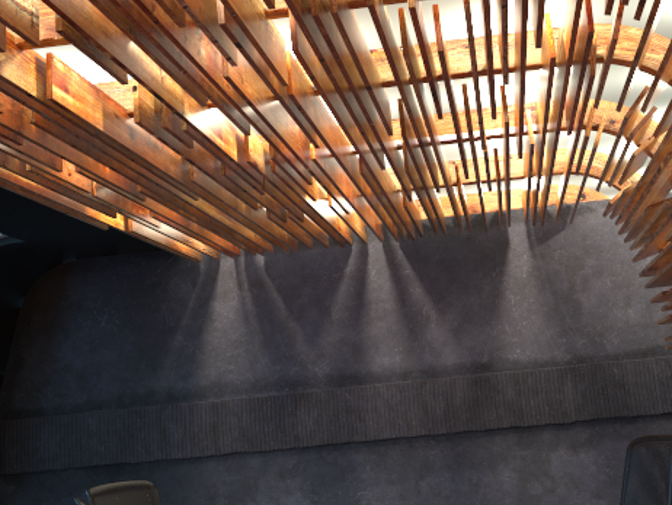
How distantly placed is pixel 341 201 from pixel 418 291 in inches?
96.4

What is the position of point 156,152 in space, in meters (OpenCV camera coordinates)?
(-0.99, -0.55, 7.03)

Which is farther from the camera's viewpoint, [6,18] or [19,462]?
[19,462]

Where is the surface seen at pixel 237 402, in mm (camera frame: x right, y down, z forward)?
(-837, 1252, 11267)

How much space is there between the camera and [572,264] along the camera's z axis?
36.2ft

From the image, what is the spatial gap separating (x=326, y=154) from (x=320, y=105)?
1159mm

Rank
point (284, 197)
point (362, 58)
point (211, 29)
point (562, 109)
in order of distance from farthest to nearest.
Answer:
point (284, 197)
point (562, 109)
point (362, 58)
point (211, 29)

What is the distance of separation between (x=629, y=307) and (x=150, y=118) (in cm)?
595

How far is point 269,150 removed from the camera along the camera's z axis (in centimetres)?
708

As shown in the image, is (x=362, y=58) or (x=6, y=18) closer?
(x=6, y=18)

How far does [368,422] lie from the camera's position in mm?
11103

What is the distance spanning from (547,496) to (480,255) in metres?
2.02

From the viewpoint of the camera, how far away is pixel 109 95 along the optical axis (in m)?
6.53

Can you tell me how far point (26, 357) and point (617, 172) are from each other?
588cm

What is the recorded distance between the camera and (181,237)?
10.1m

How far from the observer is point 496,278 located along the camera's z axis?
11108 mm

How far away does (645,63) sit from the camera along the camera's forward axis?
618 cm

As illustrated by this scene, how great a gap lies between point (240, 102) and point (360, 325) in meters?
5.53

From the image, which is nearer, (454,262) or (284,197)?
(284,197)

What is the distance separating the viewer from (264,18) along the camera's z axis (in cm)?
503

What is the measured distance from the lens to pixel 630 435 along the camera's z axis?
10.8 m

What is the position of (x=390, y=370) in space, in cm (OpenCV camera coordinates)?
(46, 98, 1114)

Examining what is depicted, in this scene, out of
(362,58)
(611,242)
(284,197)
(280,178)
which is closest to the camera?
(362,58)
